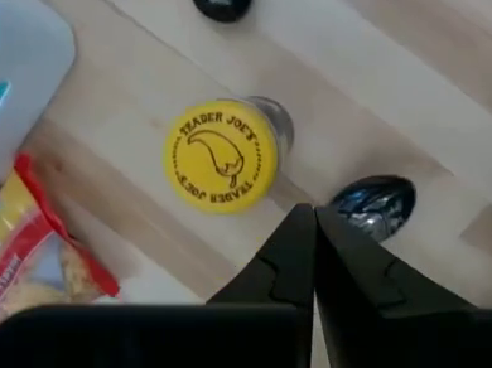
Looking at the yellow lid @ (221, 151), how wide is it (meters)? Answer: 0.047 m
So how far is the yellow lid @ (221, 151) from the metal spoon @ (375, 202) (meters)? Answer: 0.117 m
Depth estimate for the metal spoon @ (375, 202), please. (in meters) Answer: 0.245 m
